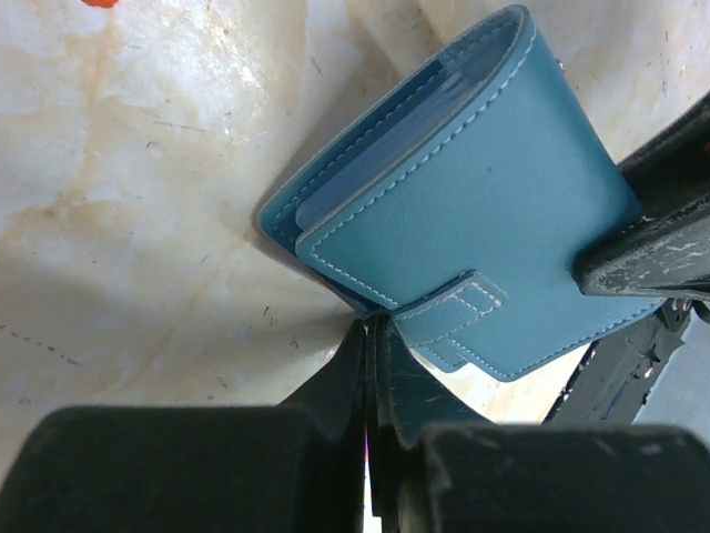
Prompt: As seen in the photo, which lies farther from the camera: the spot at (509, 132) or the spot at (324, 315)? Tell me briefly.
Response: The spot at (324, 315) is deeper.

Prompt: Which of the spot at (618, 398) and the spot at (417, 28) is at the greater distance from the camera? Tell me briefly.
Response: It's the spot at (618, 398).

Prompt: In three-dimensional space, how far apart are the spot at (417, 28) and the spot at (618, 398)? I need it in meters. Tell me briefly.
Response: Estimated: 0.279 m.

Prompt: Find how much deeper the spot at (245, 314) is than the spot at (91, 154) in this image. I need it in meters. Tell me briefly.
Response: The spot at (245, 314) is farther by 0.032 m.

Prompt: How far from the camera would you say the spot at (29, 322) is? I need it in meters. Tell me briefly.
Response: The depth is 0.099 m.

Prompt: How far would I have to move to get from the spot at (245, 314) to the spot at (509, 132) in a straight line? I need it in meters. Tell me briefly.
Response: Estimated: 0.079 m.

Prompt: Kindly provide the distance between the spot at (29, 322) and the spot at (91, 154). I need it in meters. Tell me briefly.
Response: Straight line: 0.036 m.

